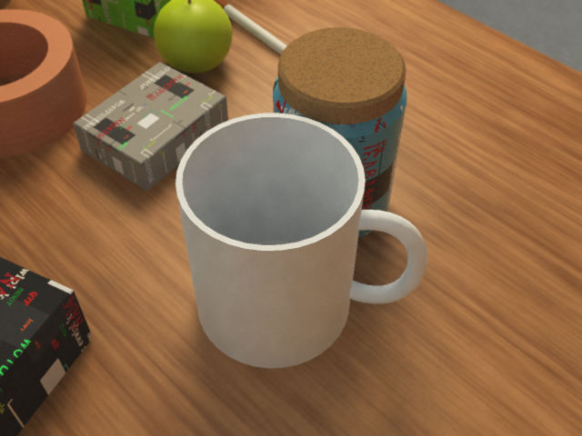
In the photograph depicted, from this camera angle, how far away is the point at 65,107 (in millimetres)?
497

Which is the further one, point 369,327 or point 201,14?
point 201,14

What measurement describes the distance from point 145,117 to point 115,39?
5.38 inches

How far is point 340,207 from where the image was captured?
383 mm

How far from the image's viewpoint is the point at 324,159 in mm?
371

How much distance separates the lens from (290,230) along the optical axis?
431 millimetres

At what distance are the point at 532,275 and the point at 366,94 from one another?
16.1 cm

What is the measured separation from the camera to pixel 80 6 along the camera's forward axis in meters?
0.612

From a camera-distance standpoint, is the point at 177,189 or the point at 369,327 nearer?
the point at 177,189

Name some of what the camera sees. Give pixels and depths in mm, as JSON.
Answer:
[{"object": "mug", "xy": [279, 204], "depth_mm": 414}]

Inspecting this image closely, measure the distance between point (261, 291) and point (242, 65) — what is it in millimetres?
279

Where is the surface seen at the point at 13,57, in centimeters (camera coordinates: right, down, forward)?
(-21.3, -12.3, 53.8)

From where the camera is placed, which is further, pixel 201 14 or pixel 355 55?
pixel 201 14

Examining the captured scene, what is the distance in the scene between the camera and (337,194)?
37.9 centimetres

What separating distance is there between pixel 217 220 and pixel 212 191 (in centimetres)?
2.6

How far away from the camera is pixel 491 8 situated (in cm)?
180.3

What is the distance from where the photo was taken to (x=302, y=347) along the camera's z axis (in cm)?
37.6

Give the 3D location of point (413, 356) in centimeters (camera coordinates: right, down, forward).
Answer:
(6.8, 7.8, 39.3)
